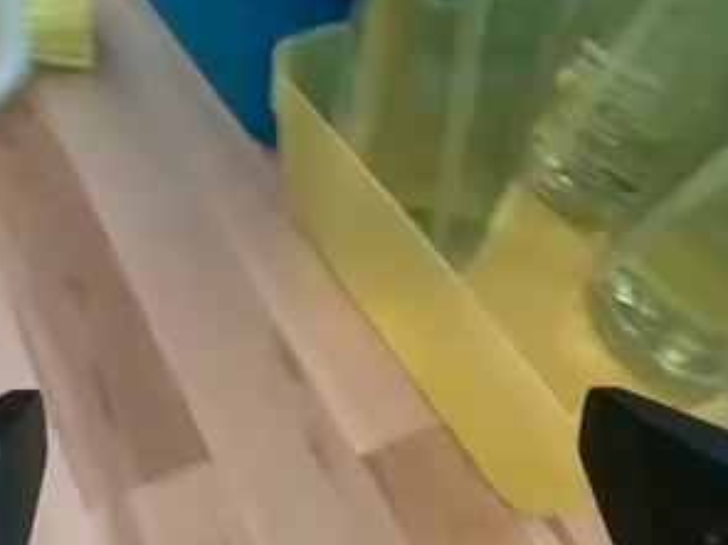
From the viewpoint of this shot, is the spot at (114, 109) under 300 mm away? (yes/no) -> no
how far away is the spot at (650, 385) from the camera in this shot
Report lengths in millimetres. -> 307 mm
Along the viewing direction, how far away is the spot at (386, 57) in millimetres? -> 270 mm
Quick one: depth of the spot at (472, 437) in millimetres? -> 267 mm
